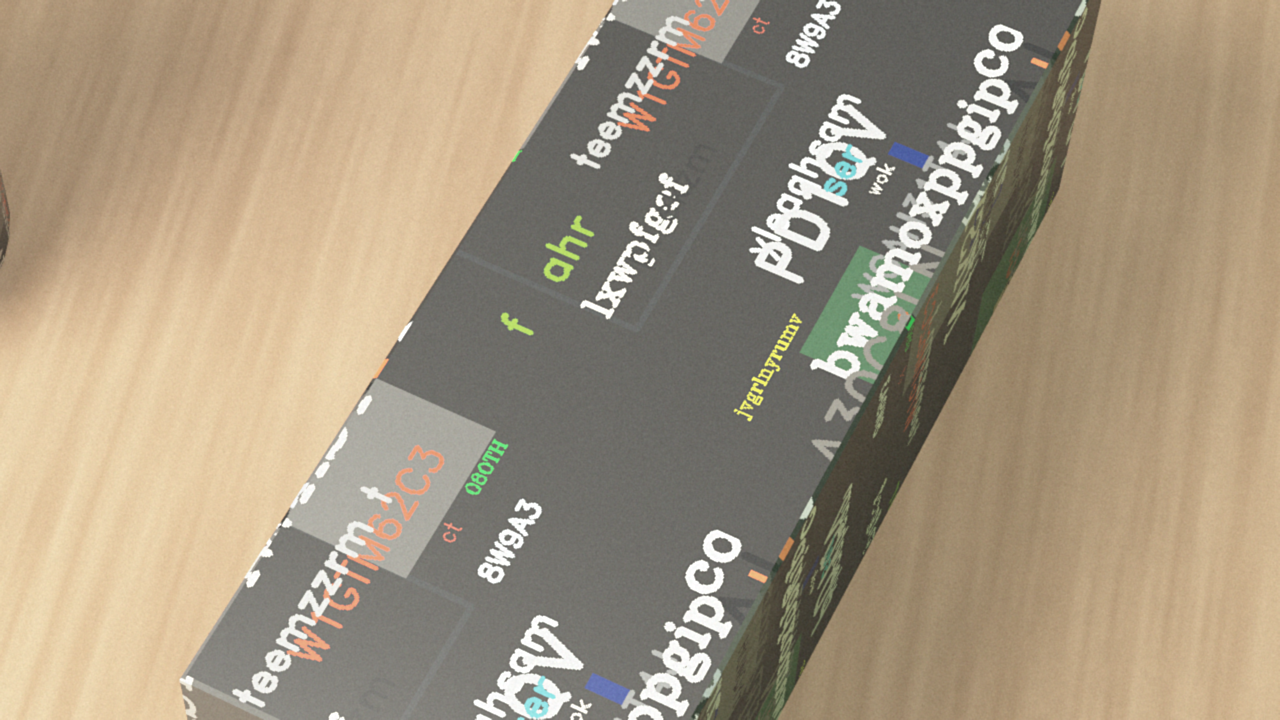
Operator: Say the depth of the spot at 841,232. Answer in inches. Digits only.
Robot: 22.5
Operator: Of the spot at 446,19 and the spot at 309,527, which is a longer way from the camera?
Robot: spot at 446,19
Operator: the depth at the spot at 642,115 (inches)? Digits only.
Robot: 23.0
